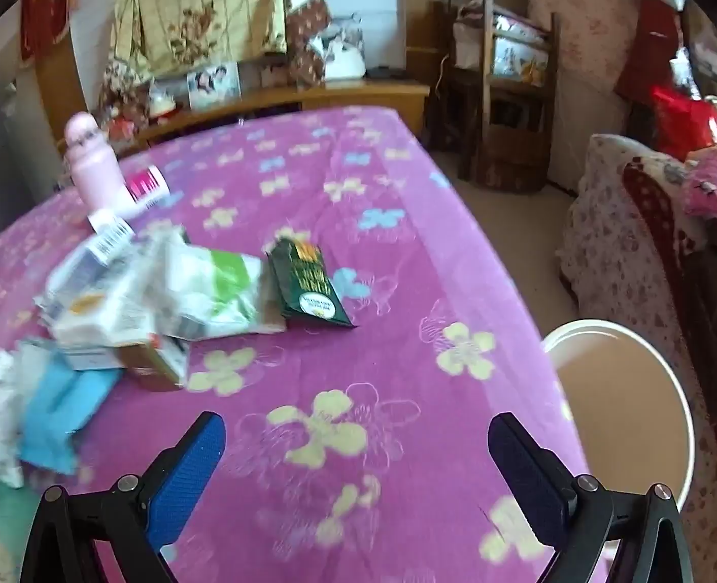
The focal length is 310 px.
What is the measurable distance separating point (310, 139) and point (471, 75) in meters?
1.037

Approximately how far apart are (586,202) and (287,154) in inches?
29.53

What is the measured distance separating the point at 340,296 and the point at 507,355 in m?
0.115

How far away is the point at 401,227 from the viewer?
0.876 ft

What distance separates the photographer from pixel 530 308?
0.781 metres

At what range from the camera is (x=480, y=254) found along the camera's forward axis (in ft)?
0.795

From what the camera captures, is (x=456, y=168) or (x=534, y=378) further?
(x=456, y=168)

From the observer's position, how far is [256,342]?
18.4cm

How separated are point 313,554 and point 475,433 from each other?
10.0cm

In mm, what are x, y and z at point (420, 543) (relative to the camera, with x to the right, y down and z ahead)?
(29, 110, 104)

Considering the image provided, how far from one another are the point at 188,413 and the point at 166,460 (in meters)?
0.094

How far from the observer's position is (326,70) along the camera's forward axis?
1.237 metres

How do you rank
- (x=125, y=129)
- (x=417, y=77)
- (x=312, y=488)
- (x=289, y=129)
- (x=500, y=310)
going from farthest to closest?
1. (x=417, y=77)
2. (x=125, y=129)
3. (x=289, y=129)
4. (x=500, y=310)
5. (x=312, y=488)

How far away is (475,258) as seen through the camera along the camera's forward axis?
238mm

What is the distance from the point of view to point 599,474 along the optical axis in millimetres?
319

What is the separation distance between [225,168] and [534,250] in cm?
97.4

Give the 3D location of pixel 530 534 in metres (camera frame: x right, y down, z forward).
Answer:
(0.085, 0.113, 0.099)

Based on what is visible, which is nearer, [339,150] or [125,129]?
[339,150]

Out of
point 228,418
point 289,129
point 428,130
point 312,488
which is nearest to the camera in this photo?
point 312,488

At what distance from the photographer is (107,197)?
0.294 m

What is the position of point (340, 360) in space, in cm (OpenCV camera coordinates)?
(-1.0, 3.9, 17.5)

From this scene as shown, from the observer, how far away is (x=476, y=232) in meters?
0.264

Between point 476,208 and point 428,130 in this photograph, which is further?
point 428,130
